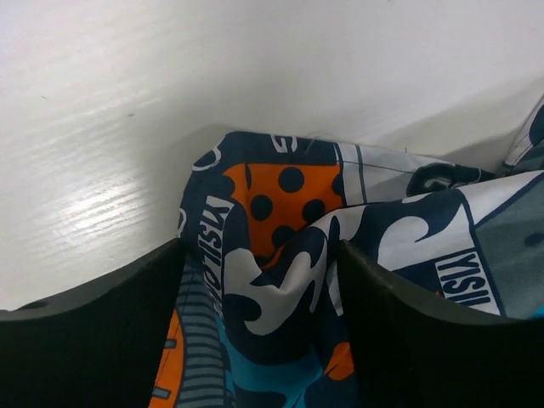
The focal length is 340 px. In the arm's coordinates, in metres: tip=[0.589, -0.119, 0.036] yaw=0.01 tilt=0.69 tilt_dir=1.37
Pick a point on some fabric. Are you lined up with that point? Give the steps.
Fabric: pixel (270, 203)
Where the gripper would land if lowered vertically: (258, 244)
Gap right in the picture ≈ 0.004 m
Gap up in the picture ≈ 0.019 m
Picture right, in the arm's axes = (cos(yaw), sin(yaw)) = (cos(0.01), sin(0.01)) = (1.000, 0.010)
Picture up, in the arm's axes = (-sin(yaw), cos(yaw)) = (-0.010, 1.000)
Move = gap right × picture right + gap up × picture up = 0.004 × (1.000, 0.010) + 0.019 × (-0.010, 1.000) = (0.004, 0.019) m
Target = tip + move = (0.589, -0.119) + (0.004, 0.019) = (0.593, -0.100) m
Length of the move = √(0.004² + 0.019²) = 0.019 m
Lined up (within 0.02 m)? 0.019 < 0.02, so yes
